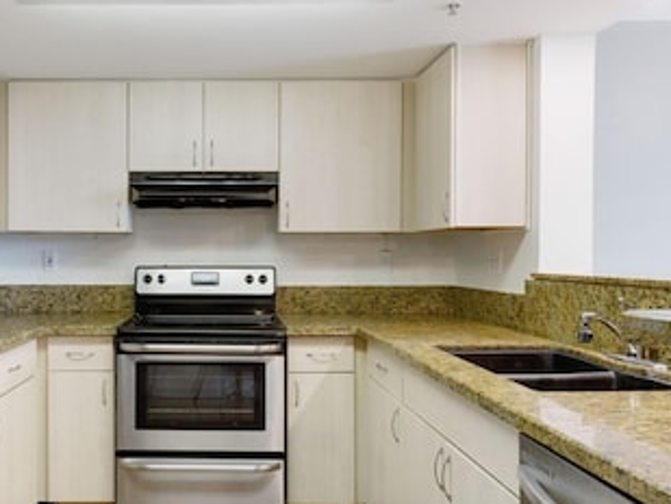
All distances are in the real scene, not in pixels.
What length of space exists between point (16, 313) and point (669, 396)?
303cm

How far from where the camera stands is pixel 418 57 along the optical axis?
3134 mm

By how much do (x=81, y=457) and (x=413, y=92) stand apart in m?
2.48

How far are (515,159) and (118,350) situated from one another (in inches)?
78.2

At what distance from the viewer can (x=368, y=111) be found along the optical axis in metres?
3.48

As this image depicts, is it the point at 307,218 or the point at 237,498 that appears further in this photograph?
the point at 307,218

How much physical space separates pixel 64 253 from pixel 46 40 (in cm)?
132

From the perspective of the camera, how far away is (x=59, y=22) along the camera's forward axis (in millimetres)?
2352

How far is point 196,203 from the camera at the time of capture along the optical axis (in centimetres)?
327

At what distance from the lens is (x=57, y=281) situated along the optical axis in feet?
11.2

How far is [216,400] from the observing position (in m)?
2.94

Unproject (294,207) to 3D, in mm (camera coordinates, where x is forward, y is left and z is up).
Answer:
(3387, 234, 232)

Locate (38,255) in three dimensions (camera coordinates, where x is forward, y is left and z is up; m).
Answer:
(3.40, 1.70, -0.02)

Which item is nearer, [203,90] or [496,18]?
[496,18]

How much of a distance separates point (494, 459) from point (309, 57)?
199 cm

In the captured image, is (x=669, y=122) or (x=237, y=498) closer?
(x=237, y=498)

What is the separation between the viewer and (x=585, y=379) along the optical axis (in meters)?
2.11

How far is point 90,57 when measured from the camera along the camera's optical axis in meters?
2.81

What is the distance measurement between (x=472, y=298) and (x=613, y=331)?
4.23 ft

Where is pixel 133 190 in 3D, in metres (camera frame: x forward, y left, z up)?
(3.21, 1.06, 0.33)

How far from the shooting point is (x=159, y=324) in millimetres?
3114
